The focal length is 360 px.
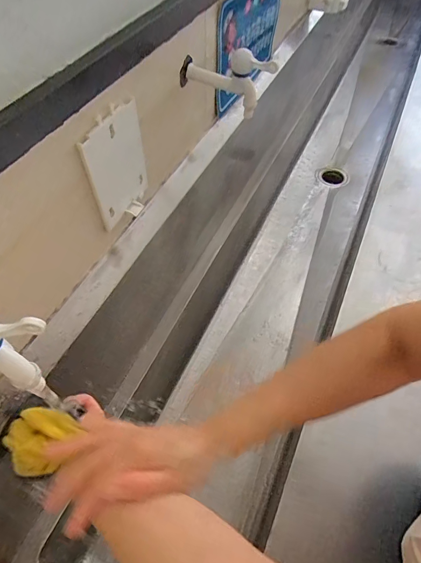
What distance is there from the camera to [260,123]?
1123 millimetres

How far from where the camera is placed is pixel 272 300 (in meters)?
1.051

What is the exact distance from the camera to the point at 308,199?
129.5cm

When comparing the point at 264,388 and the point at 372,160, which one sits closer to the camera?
the point at 264,388

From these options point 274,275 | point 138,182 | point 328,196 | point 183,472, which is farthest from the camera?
point 328,196

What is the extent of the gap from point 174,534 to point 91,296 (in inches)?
12.85

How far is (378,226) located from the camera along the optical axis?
3.007 feet

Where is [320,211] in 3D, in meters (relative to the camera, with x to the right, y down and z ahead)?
(0.388, -0.246, 1.284)

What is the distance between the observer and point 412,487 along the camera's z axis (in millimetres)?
585

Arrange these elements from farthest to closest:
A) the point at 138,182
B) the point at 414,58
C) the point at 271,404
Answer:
1. the point at 414,58
2. the point at 138,182
3. the point at 271,404

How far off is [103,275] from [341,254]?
0.842 m

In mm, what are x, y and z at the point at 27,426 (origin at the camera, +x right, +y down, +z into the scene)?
(-183, 145, 365)

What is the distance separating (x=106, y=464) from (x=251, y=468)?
143mm

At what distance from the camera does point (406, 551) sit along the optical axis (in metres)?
0.422

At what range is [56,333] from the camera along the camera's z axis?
0.485m

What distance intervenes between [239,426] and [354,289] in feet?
1.769

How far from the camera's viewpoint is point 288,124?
1141 mm

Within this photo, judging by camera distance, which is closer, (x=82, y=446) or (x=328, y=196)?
(x=82, y=446)

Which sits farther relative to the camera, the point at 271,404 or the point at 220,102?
the point at 220,102

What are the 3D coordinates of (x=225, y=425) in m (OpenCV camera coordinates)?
(0.016, 0.147, 0.370)

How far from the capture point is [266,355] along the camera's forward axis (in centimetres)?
94.7

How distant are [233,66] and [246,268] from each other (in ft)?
2.009

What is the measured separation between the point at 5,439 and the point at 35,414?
0.037 m
